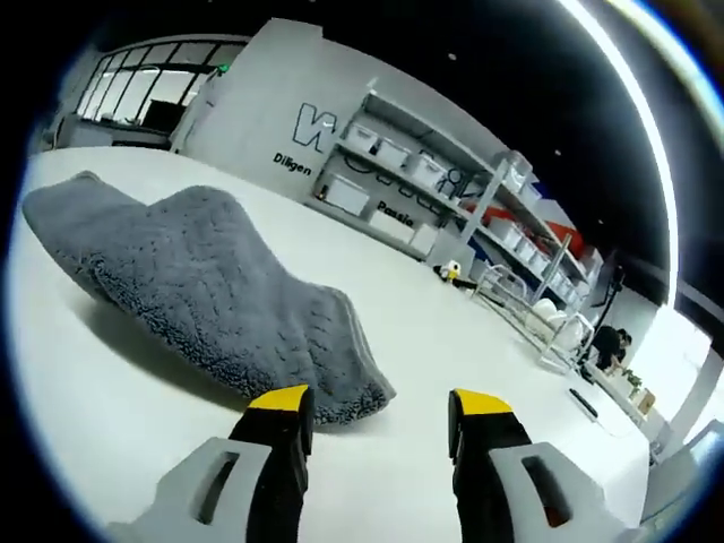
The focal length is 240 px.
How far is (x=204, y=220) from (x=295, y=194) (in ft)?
8.38

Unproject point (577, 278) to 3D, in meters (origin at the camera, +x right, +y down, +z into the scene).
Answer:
(3.893, -0.067, 3.432)

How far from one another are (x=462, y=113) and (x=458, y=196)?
1126 millimetres

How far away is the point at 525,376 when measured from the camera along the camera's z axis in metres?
0.39

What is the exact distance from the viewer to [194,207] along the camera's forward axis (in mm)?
144

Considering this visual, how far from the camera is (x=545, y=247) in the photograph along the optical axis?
3.12 metres

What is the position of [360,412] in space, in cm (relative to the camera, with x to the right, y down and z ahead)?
(-1.0, 8.3, 13.7)

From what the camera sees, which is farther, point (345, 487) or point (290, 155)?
point (290, 155)

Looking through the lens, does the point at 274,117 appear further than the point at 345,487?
Yes

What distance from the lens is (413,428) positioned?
0.509 ft

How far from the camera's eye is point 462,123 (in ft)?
7.78

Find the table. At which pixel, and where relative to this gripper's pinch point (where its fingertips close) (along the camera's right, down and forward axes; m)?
(454,339), offset (0.119, 0.041, 0.252)

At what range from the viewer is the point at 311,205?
214.2 centimetres

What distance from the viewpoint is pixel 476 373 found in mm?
296

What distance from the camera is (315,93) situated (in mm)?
1964

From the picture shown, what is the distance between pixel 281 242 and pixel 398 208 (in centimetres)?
243.7

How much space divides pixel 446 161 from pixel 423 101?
0.82 meters

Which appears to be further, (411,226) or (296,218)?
(411,226)
